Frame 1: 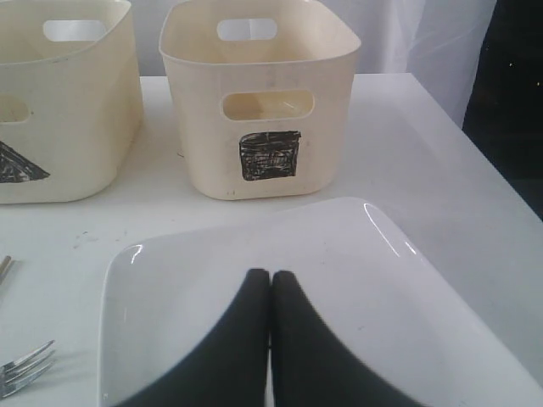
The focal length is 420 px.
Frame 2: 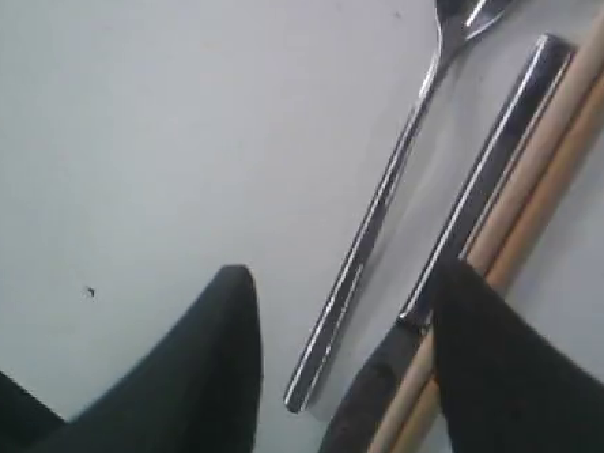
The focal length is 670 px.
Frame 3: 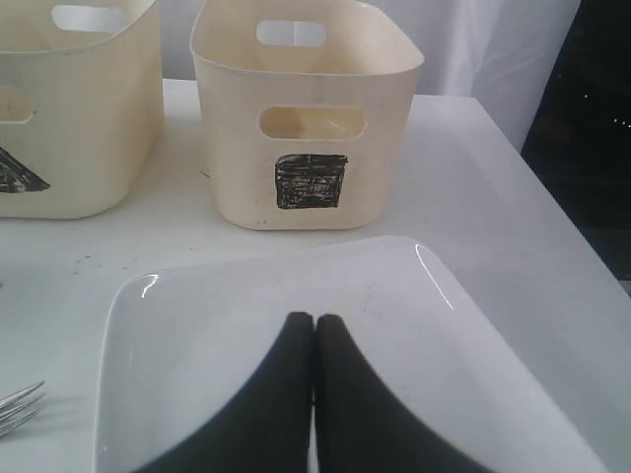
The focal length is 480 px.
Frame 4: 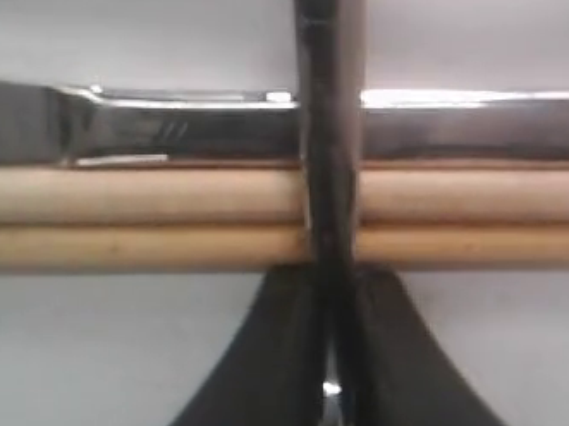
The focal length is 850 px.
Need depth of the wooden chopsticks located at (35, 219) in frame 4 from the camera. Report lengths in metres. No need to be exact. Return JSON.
{"result_m": 0.13}
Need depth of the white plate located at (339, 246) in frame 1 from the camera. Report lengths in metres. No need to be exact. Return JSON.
{"result_m": 0.37}
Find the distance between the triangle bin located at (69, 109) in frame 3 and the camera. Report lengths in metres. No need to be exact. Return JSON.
{"result_m": 0.35}
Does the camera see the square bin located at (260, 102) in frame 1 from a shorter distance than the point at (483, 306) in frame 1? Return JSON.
{"result": false}
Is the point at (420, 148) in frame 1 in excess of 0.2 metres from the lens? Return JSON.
{"result": true}
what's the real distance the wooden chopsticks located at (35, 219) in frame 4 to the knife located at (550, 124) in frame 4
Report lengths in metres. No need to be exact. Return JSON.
{"result_m": 0.08}
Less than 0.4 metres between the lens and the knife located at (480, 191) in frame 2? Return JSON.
{"result": true}
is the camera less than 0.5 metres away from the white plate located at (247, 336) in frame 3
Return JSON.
{"result": true}
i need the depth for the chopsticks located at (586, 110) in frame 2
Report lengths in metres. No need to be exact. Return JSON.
{"result_m": 0.21}
